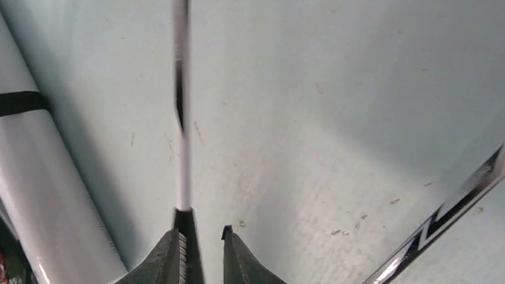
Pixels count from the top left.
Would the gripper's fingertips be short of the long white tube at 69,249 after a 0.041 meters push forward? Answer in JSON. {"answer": true}
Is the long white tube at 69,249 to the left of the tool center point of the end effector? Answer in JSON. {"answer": true}
